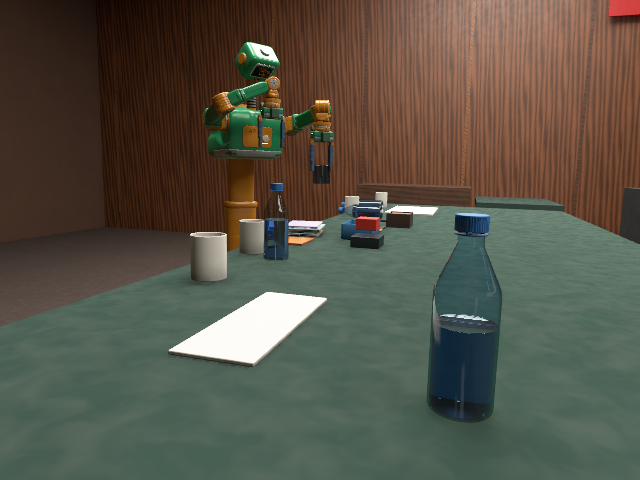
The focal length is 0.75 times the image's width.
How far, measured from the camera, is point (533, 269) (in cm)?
122.4

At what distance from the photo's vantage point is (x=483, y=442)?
435 mm

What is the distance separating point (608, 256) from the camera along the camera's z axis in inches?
56.94

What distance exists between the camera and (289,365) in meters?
0.594

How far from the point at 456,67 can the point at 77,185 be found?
5.497 metres

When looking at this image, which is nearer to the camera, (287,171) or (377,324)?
(377,324)

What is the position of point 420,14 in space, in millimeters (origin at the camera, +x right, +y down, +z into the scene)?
(1222, -2743, 5878)

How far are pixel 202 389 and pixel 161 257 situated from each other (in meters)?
4.998

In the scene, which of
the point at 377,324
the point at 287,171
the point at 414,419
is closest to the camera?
the point at 414,419

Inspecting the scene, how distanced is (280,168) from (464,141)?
8.020ft

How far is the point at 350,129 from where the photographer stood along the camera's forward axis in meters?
6.316

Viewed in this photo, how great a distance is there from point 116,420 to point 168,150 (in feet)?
23.481

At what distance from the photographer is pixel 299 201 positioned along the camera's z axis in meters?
6.656

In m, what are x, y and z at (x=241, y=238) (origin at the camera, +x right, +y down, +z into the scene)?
(-0.218, -0.004, 1.342)

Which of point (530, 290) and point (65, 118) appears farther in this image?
point (65, 118)

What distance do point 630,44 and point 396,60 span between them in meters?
2.556

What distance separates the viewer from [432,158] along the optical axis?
6.062m

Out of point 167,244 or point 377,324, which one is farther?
point 167,244

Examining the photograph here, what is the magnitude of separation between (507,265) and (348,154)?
5.239 meters

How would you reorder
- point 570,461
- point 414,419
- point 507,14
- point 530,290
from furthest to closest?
point 507,14 > point 530,290 > point 414,419 > point 570,461

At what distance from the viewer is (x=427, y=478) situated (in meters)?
0.382

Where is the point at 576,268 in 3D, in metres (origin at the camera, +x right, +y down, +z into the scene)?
(0.664, 0.074, 1.250)

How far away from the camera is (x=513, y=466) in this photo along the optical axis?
0.401m
